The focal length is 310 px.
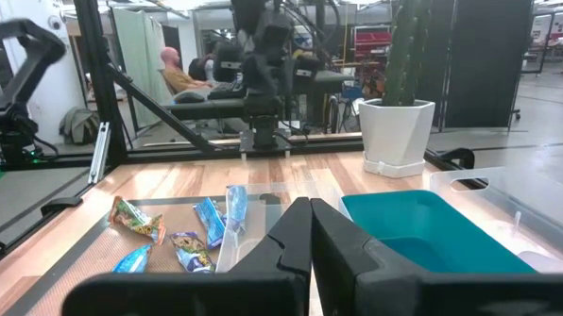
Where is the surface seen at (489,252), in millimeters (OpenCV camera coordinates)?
(206, 93, 304)

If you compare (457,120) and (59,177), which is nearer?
(59,177)

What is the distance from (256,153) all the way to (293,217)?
26.21 inches

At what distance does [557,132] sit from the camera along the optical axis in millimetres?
3327

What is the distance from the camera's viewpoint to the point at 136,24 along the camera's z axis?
122.76 inches

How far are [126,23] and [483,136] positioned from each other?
155.17 inches

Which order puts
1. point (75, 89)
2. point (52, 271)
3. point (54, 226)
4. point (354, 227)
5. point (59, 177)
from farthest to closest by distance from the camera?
1. point (75, 89)
2. point (59, 177)
3. point (54, 226)
4. point (52, 271)
5. point (354, 227)

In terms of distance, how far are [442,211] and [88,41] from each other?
72.9 cm

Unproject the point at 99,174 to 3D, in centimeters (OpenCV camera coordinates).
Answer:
(-38.9, 3.4, 65.0)

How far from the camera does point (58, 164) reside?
2.401ft

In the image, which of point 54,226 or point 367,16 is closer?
point 54,226

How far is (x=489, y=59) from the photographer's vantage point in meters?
3.300

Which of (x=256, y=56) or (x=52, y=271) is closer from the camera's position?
(x=52, y=271)

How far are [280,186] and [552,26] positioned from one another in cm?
490.1

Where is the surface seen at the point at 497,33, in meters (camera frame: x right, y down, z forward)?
(2.267, -1.310, 3.213)

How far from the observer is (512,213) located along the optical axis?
455mm

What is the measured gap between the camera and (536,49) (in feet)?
12.703

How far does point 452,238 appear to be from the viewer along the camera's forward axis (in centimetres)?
36.4

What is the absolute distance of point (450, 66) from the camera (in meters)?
3.357

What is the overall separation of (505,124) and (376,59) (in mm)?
1666

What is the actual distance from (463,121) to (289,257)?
4065 mm

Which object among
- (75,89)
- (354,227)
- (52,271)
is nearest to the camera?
(354,227)

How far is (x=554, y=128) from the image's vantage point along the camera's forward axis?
3476 millimetres
